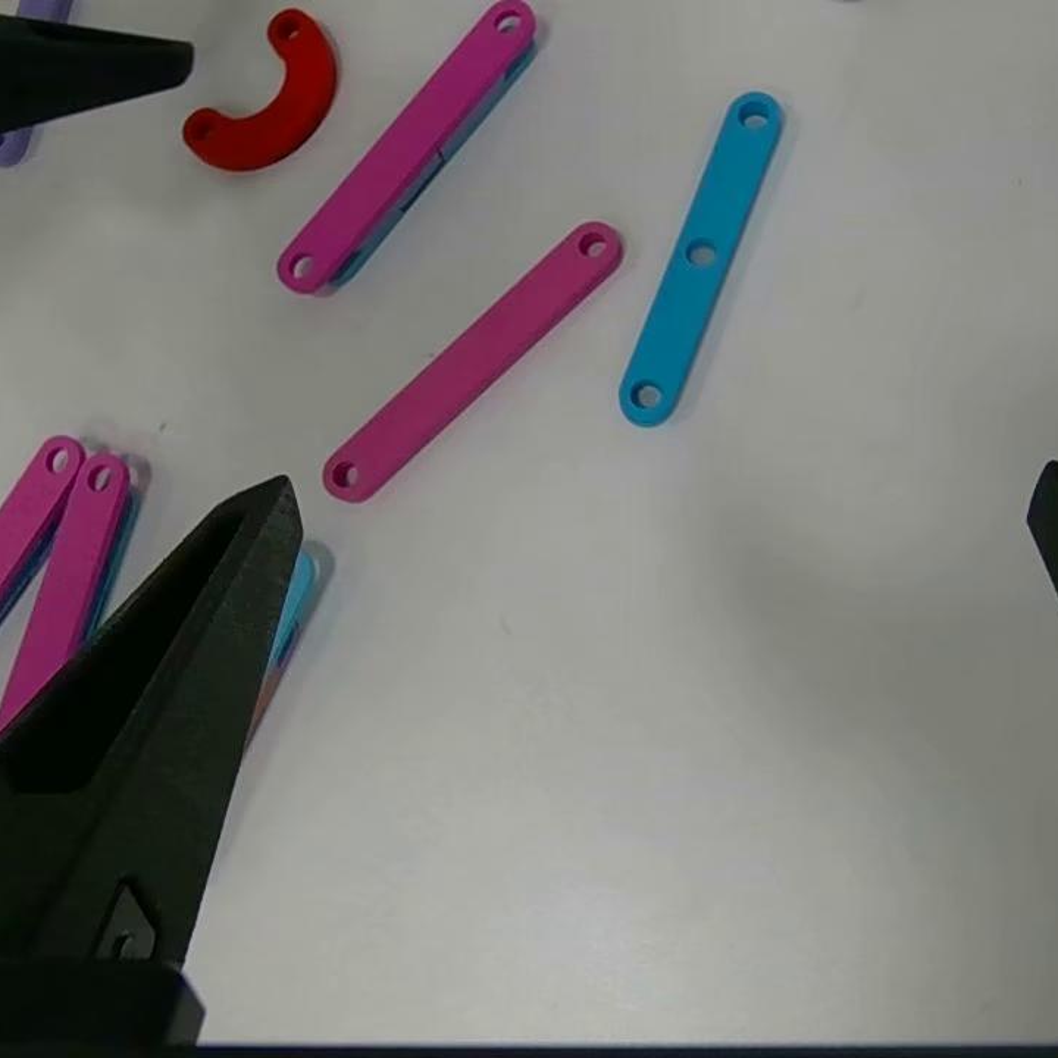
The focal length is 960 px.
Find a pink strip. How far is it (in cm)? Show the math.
Pixel: (548, 291)
Edge pixels: (332, 492), (615, 231)
Size in pixels = √((615 - 332)² + (492 - 231)²) = 385 px
Physical size ≈ 12.8 cm
Distance from the camera = focal length × physical size / size in pixels = 960 × 12.8 / 385 = 31.9 cm
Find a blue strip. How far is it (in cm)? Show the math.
Pixel: (751, 122)
Edge pixels: (637, 425), (765, 94)
Size in pixels = √((765 - 637)² + (425 - 94)²) = 355 px
Physical size ≈ 12.0 cm
Distance from the camera = focal length × physical size / size in pixels = 960 × 12.0 / 355 = 32.5 cm
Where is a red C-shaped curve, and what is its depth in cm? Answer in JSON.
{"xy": [254, 141], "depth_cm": 35.6}
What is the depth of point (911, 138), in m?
0.31
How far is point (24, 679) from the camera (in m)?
0.33
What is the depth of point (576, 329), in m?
0.32
